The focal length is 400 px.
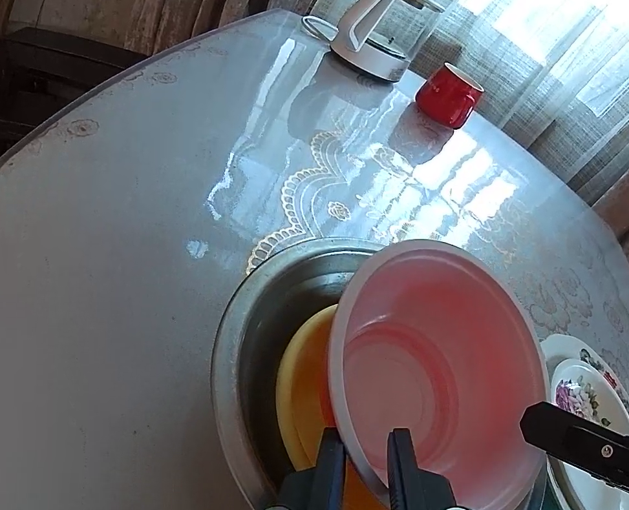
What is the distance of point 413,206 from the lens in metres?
0.38

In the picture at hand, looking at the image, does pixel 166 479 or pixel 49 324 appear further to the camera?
pixel 49 324

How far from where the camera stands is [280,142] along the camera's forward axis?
35.2 centimetres

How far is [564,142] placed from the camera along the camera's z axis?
101.6cm

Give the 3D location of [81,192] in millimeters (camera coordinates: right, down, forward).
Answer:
(-151, -48, 225)

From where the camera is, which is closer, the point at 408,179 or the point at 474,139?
the point at 408,179

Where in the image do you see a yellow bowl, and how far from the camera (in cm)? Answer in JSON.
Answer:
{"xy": [304, 388], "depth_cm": 15.2}

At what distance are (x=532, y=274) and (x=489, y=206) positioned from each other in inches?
4.24

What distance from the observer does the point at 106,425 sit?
14.6cm

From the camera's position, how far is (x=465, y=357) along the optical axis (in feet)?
0.58

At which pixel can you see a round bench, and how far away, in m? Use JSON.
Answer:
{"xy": [78, 285], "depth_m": 0.185}

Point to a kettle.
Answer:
(382, 30)

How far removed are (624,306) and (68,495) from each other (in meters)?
0.78

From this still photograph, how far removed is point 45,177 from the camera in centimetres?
22.0

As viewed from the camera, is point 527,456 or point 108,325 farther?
point 108,325

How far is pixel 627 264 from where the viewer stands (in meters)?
0.73

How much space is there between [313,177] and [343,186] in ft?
0.10

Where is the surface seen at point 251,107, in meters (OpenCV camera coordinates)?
(-0.065, -0.149, 0.376)

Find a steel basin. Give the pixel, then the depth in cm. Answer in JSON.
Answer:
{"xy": [253, 336], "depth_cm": 15.2}

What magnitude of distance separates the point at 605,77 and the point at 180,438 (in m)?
1.29

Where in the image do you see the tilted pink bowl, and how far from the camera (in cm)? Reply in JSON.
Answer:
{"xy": [434, 375], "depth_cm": 18.1}

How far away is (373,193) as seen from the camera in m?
0.36
